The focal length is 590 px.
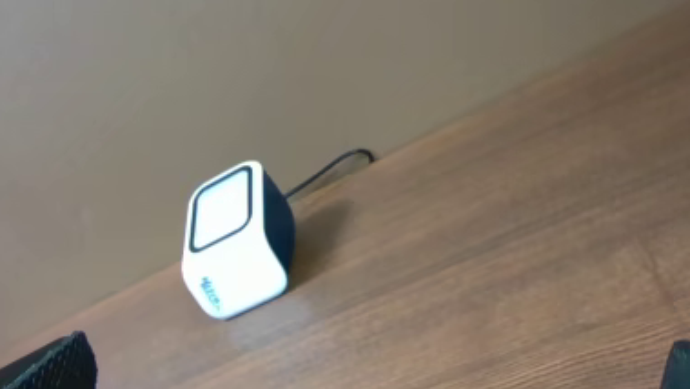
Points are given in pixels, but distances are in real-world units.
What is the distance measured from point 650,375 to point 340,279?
26.6 cm

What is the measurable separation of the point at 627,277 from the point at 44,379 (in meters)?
0.31

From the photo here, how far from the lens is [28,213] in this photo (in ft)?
2.34

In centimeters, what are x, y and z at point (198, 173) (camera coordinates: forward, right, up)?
(67.1, -16.3, 2.4)

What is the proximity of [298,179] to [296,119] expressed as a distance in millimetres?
74

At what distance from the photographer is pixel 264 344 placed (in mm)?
480

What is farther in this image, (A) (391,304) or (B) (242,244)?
(B) (242,244)

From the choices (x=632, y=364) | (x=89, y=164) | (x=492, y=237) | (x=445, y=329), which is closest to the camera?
(x=632, y=364)

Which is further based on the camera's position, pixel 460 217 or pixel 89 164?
pixel 89 164

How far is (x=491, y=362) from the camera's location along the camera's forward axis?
335 millimetres

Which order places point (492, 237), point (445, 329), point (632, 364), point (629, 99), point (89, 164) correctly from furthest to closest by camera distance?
point (89, 164), point (629, 99), point (492, 237), point (445, 329), point (632, 364)

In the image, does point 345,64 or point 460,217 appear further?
point 345,64

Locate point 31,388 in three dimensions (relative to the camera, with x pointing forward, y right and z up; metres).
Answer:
(0.083, -0.042, -0.026)

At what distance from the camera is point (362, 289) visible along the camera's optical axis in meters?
0.46

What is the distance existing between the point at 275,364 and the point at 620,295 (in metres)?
0.25

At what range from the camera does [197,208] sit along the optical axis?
576mm

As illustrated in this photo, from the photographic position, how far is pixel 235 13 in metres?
0.57

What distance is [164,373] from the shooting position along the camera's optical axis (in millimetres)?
534

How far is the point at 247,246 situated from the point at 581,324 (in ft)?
0.94

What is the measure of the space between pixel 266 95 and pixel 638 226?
393mm

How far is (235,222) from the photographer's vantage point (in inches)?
20.89

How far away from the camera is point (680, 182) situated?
35.6cm

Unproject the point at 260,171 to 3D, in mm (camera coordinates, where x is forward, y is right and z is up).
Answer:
(556, -78, 22)
